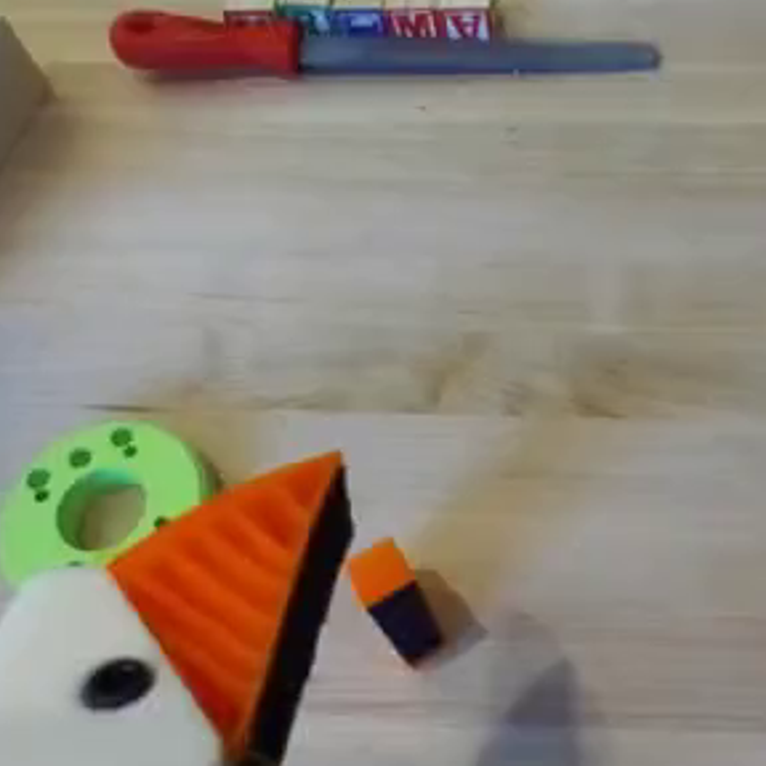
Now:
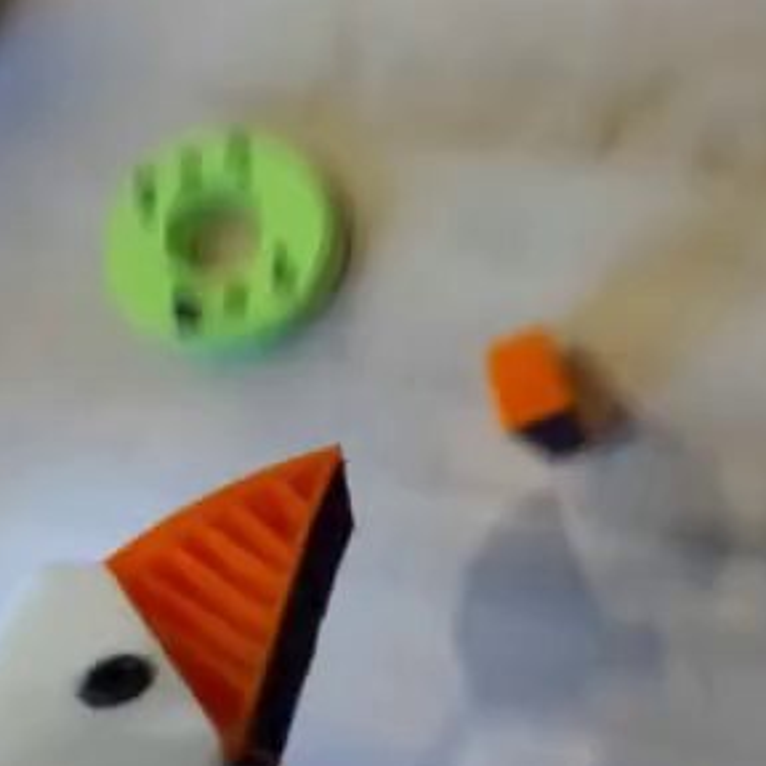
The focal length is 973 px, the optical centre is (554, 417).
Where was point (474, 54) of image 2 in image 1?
[317, 347]
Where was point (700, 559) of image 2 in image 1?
[546, 735]
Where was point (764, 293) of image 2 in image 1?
[575, 496]
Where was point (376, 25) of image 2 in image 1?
[234, 335]
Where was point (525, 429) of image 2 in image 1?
[378, 603]
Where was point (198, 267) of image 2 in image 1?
[83, 550]
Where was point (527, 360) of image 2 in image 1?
[376, 553]
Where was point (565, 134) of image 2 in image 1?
[397, 397]
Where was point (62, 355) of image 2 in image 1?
out of view
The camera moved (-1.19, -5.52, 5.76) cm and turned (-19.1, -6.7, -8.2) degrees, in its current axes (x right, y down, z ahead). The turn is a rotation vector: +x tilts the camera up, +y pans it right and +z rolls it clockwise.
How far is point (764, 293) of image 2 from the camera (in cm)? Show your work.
In image 1: (575, 496)
Lens distortion: small
With the camera's turn undone = (575, 496) rotated by (19.1, 6.7, 8.2) degrees = (705, 177)
Shift in y = 177 − 293 = -116 px
Pixels from centre = 177 − 417 = -240 px
Depth = (focal length × move down − pixels from centre × move ahead) / shift = (973 × (-5.52) − (-240) × 5.76) / (-116) = (-5370.96 − (-1382.4)) / (-116) = -3988.56 / (-116) = 34.4 cm
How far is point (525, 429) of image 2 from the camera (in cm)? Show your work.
In image 1: (378, 603)
Lens distortion: small
With the camera's turn undone = (378, 603) rotated by (19.1, 6.7, 8.2) degrees = (494, 257)
Shift in y = 257 − 429 = -172 px
Pixels from centre = 257 − 417 = -160 px
Depth = (focal length × move down − pixels from centre × move ahead) / shift = (973 × (-5.52) − (-160) × 5.76) / (-172) = (-5370.96 − (-921.6)) / (-172) = -4449.36 / (-172) = 25.9 cm
